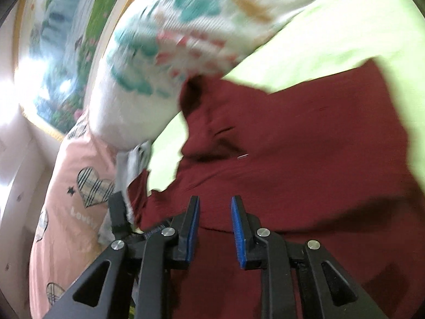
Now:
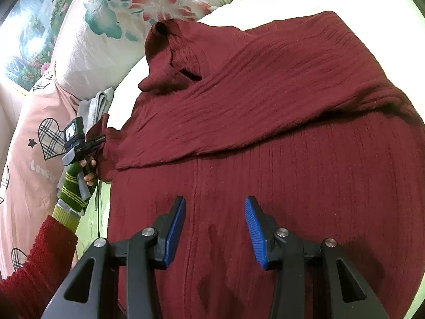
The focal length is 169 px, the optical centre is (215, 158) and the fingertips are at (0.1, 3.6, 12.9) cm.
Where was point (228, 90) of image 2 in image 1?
[264, 161]
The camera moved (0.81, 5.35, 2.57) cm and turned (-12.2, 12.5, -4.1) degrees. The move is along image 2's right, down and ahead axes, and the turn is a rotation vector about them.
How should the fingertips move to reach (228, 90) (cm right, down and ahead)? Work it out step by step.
In image 1: (264, 161)
Lens distortion: too large to triangulate
Depth ≈ 19.0 cm
Right of the camera ≈ 1.5 cm
Down from the camera ≈ -8.0 cm
From the fingertips = (right, down, depth) − fingertips = (1.5, -8.0, 19.0) − (0.1, 3.6, 12.9) = (1.4, -11.6, 6.1) cm
Is that point where the fingertips would close? no
